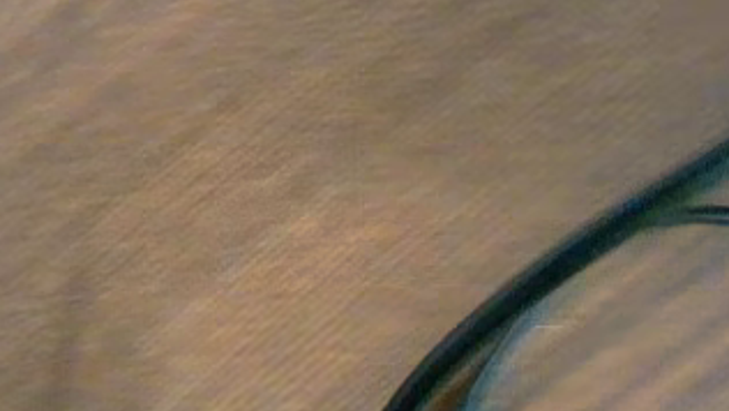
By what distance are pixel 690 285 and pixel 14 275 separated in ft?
0.499

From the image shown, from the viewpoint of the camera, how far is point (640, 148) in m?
0.164

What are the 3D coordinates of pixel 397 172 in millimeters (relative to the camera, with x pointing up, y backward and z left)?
(7, -169, -7)

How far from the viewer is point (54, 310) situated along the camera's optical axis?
0.564ft

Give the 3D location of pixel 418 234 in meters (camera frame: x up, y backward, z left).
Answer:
(-0.007, -0.166, -0.012)

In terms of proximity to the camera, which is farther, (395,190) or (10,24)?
(10,24)

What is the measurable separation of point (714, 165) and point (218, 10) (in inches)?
4.66

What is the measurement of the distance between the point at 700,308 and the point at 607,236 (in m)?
0.024

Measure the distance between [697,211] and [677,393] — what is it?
3.9 cm

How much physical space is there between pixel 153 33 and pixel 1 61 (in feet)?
0.129

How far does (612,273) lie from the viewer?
159mm

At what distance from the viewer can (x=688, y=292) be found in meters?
0.156

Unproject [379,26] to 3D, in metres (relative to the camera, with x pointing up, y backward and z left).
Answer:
(0.041, -0.177, -0.003)

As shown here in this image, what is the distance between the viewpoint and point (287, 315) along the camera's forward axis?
165 mm

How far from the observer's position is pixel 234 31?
181 mm

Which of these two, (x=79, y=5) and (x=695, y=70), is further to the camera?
(x=79, y=5)

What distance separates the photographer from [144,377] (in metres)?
0.166

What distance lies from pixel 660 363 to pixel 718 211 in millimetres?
35

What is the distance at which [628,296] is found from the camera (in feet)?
0.517

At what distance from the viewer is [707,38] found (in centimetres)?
16.7
